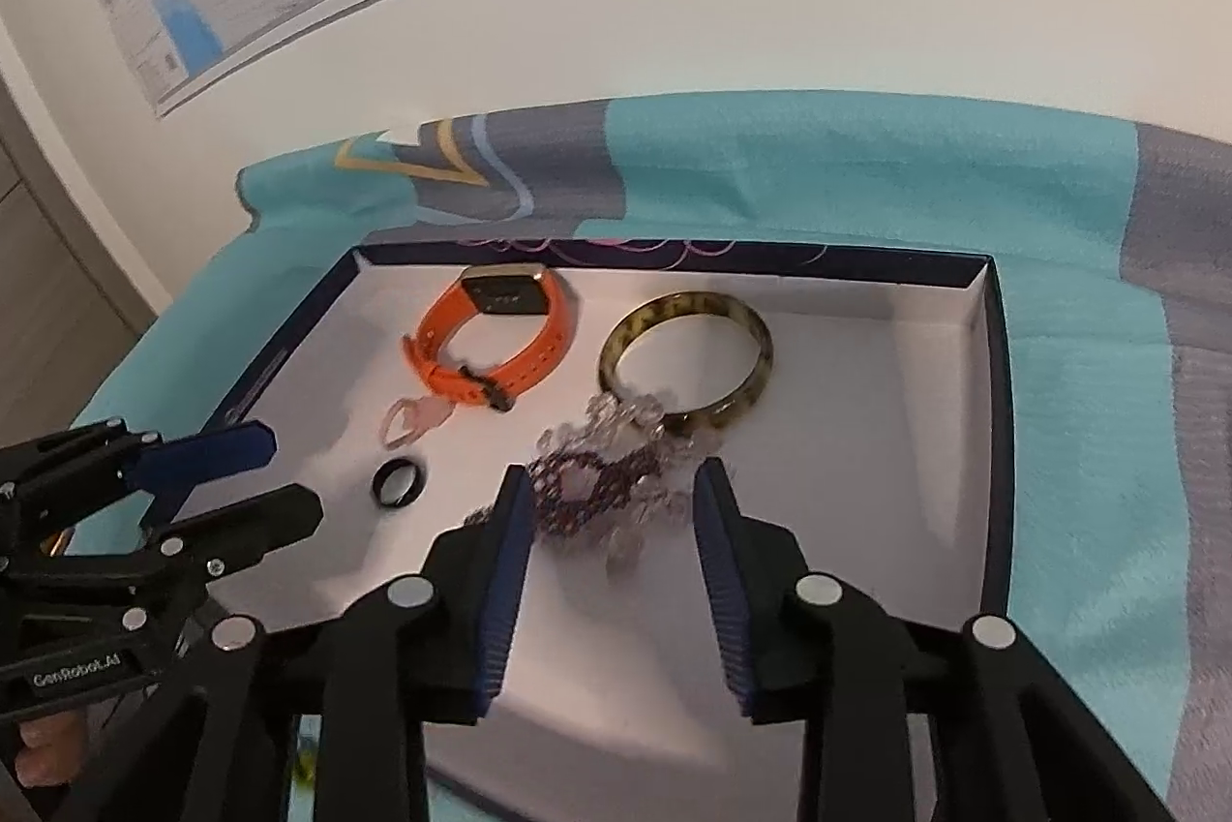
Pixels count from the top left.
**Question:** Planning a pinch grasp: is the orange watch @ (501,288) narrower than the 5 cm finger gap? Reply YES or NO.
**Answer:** NO

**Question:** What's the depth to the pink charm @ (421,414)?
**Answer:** around 22.2 cm

